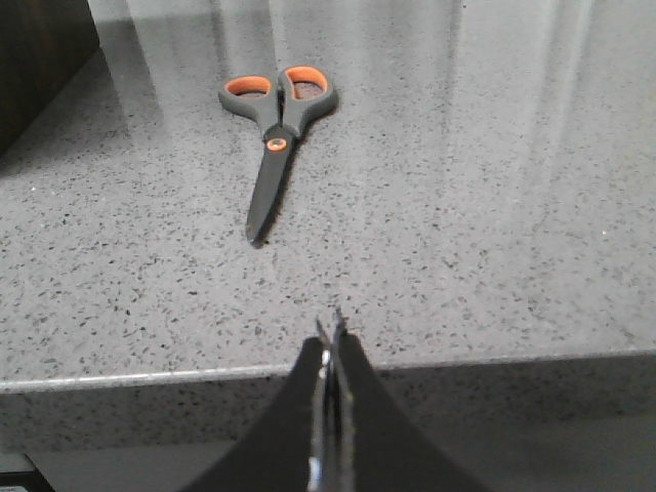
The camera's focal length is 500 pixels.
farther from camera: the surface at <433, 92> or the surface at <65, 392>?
the surface at <433, 92>
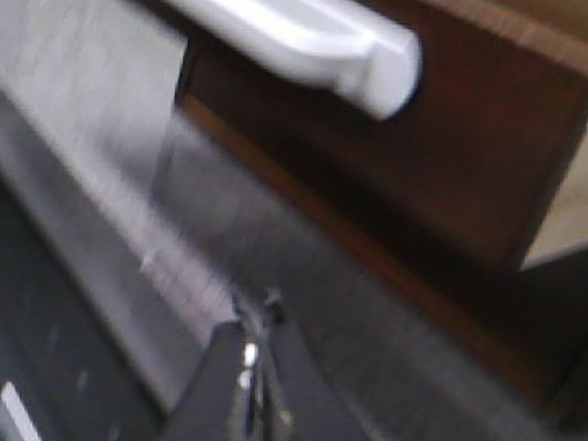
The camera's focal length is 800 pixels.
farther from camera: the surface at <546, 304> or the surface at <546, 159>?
the surface at <546, 304>
